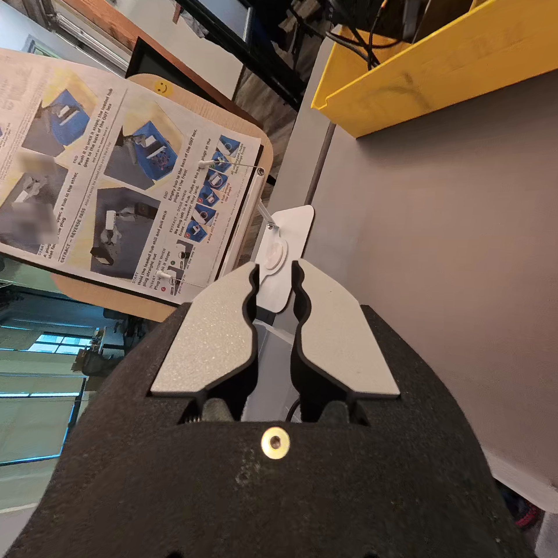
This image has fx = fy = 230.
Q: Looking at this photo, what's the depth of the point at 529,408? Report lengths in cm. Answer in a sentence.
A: That's 18.0 centimetres.
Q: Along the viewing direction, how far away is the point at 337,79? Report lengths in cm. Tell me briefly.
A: Estimated at 38.7 centimetres.
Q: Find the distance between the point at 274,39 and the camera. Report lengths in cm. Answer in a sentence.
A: I'd estimate 246.5 centimetres.
